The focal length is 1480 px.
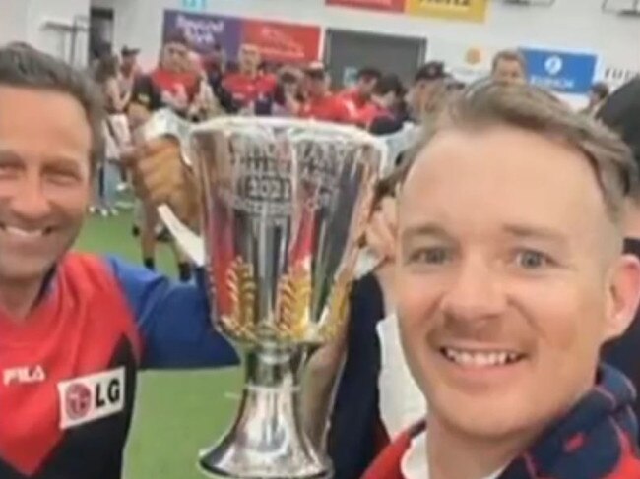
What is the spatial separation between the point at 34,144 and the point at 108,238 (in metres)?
8.22

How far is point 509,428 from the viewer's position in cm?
98

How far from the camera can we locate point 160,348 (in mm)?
1781

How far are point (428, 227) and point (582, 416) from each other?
0.16 meters

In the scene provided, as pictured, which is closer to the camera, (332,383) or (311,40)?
(332,383)

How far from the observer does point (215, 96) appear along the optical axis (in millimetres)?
11227

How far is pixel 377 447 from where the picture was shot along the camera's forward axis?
5.66ft

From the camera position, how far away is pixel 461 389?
0.99 m

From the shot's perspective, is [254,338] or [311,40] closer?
[254,338]

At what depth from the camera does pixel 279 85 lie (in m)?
11.4

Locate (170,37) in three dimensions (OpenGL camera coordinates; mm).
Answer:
(-1647, 2229, -16359)

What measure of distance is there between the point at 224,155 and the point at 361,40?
1642 cm

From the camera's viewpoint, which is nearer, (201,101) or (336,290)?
(336,290)

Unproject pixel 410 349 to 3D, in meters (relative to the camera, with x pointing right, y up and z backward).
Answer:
(0.06, -0.08, -1.02)

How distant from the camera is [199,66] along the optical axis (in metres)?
11.1

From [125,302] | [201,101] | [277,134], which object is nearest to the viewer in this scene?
[277,134]

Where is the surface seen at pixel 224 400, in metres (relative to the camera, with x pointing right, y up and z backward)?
(-0.34, -0.58, -5.29)

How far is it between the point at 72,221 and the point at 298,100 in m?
9.42

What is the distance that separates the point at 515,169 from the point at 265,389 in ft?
1.96

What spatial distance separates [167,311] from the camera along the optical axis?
1.74 metres

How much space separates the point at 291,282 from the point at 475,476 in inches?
19.8

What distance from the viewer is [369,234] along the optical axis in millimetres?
1714

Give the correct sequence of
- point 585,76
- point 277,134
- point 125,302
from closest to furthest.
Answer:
point 277,134 → point 125,302 → point 585,76
